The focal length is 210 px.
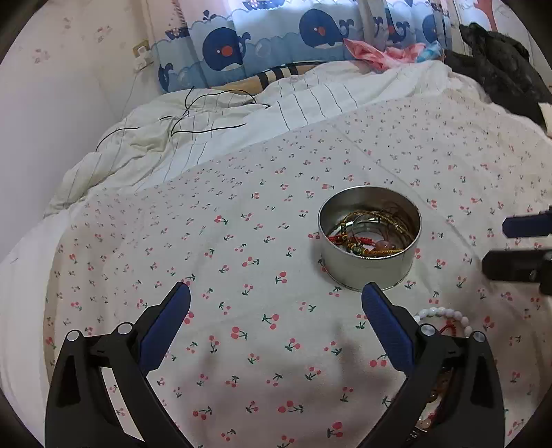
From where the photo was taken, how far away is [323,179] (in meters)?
0.307

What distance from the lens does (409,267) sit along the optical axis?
165mm

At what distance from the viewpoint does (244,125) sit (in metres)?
0.547

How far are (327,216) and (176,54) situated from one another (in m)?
1.015

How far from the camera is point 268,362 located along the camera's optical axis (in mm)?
151

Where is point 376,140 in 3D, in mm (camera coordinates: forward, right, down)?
(341, 186, -154)

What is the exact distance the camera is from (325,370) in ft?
0.434

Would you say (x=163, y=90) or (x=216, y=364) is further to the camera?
(x=163, y=90)

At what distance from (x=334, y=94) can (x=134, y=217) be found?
624 mm

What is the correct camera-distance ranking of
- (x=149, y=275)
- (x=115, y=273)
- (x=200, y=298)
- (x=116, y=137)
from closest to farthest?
(x=200, y=298)
(x=149, y=275)
(x=115, y=273)
(x=116, y=137)

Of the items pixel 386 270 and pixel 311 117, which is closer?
pixel 386 270

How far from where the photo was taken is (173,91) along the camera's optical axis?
784 millimetres

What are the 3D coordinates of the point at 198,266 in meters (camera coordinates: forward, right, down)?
(0.239, -0.092, 0.051)

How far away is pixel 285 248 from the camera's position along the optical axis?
0.758 ft

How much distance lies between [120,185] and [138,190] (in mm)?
87

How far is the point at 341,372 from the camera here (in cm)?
12.7

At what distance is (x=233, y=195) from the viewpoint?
0.316 meters

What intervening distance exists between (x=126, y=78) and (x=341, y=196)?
1140mm

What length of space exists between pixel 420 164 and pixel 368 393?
30.2 cm

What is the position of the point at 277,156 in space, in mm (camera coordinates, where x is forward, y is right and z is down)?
(378, 4, -123)

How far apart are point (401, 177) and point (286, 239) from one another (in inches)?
7.14

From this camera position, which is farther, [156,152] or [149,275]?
[156,152]

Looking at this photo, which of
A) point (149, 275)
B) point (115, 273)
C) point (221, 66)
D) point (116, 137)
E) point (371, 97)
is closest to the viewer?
point (149, 275)
